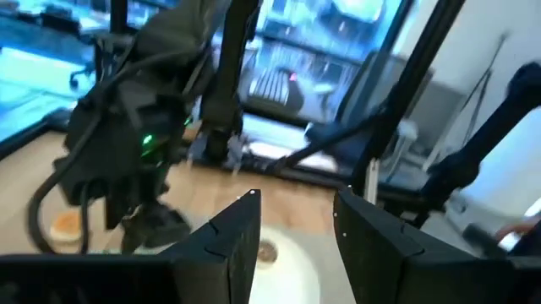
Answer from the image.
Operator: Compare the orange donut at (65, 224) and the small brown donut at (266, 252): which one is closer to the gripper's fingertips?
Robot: small brown donut
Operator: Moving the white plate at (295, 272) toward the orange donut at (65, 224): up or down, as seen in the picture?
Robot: up
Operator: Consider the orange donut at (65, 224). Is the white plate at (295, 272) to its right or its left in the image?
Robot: right
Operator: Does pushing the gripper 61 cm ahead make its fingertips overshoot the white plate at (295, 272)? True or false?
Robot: True.
